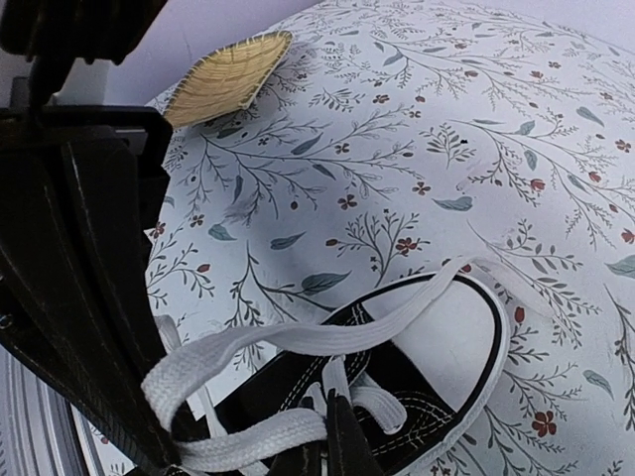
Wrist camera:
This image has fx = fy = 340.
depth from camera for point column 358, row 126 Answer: 11.7 in
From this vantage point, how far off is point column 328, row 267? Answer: 8.6 in
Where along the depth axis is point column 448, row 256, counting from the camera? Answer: 7.8 in
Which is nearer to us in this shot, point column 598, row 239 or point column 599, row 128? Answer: point column 598, row 239
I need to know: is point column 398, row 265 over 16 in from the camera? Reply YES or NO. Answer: NO
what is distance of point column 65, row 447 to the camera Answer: 7.2 in
